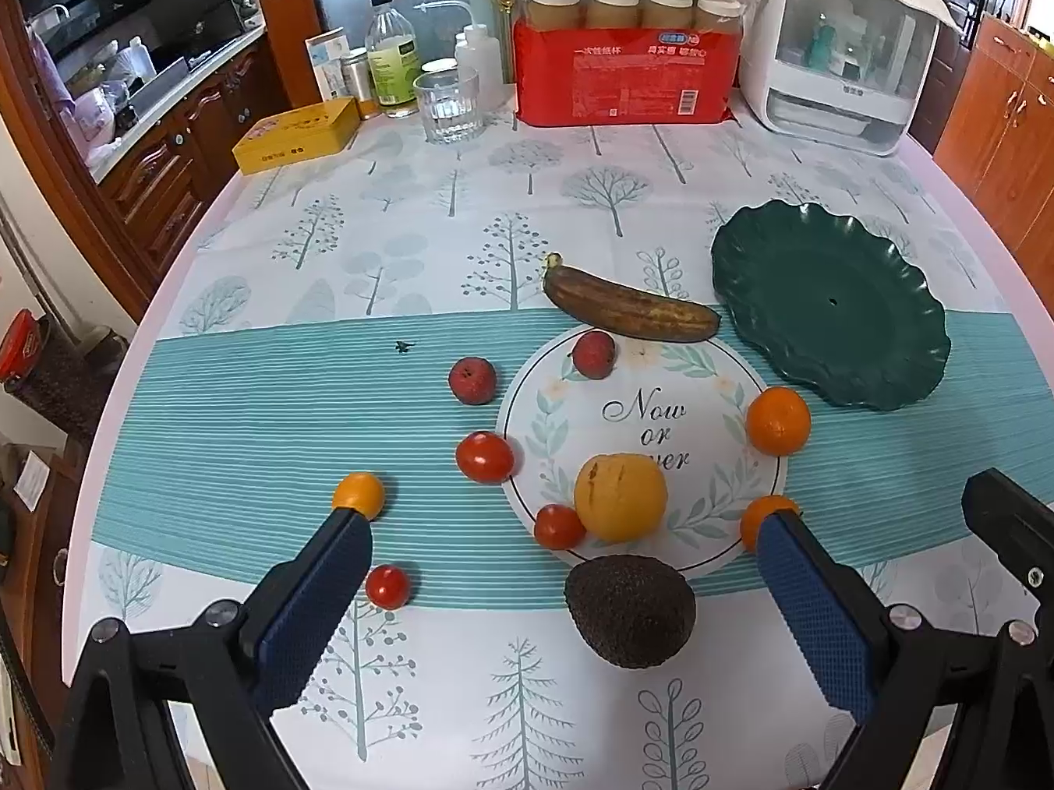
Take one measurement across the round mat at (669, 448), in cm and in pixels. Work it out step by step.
Physical size ≈ 20.6 cm
Edge pixels: (502, 401), (785, 482)
Size in the image = √((785 − 502)² + (482 − 401)²) = 294 px
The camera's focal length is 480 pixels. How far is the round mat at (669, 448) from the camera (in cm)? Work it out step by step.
Depth = focal length × physical size ÷ size in the image = 480 × 20.6 ÷ 294 = 33.6 cm
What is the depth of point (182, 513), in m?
0.29
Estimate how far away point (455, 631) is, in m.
0.25
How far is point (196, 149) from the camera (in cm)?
116.7
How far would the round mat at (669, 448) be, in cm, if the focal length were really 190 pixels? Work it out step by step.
Depth = focal length × physical size ÷ size in the image = 190 × 20.6 ÷ 294 = 13.3 cm
